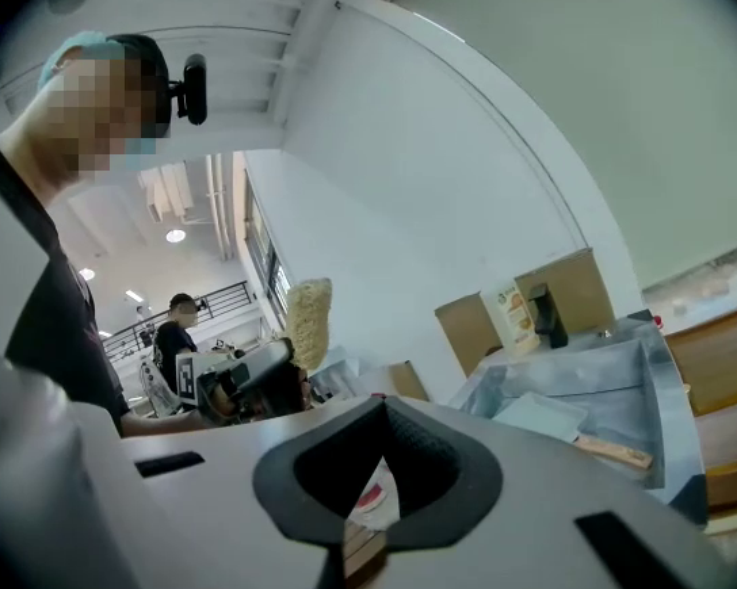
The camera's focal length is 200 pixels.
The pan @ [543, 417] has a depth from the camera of 35.4 cm.
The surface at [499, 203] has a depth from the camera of 53.3 cm.
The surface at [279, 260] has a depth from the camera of 250.6 cm.
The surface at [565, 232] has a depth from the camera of 40.6 cm.
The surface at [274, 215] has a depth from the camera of 218.7 cm.
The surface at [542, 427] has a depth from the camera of 33.1 cm.
